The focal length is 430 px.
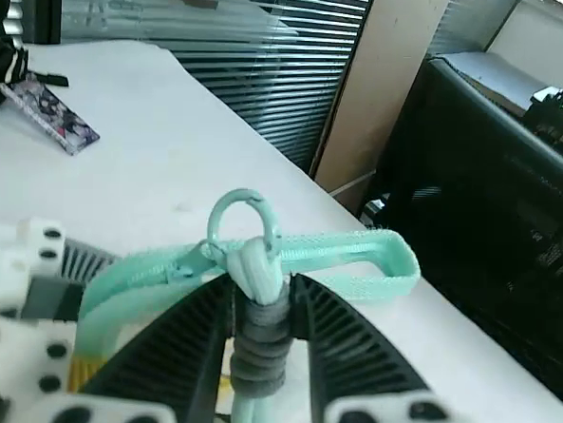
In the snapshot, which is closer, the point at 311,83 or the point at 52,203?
the point at 52,203

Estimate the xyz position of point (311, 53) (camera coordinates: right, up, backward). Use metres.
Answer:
(0.074, 0.386, -1.051)

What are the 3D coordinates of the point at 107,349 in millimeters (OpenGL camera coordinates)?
(-56, -44, -138)

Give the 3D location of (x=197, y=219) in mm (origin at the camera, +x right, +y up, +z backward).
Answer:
(-89, -8, -458)

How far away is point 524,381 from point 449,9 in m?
1.16

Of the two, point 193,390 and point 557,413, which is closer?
point 193,390

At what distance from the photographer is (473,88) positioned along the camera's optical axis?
49.6 cm

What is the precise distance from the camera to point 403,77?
1234 mm

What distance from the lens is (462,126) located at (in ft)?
1.71

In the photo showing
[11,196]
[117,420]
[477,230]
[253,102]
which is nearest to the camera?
[117,420]

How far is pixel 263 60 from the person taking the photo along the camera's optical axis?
970mm

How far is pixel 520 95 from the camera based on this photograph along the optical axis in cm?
130.2

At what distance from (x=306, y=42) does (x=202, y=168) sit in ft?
2.04

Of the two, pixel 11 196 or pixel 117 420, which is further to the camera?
pixel 11 196

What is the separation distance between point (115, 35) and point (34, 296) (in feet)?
2.25

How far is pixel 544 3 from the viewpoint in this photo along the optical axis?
1517mm

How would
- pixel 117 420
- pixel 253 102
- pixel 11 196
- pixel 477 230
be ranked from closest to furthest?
pixel 117 420 → pixel 11 196 → pixel 477 230 → pixel 253 102

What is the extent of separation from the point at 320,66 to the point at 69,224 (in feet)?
2.80

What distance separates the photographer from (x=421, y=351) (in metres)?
0.43

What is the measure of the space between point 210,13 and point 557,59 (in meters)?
1.33

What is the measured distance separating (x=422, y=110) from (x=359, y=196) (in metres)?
0.92

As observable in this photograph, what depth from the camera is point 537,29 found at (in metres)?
1.54

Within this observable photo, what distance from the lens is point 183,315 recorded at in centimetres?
10.8
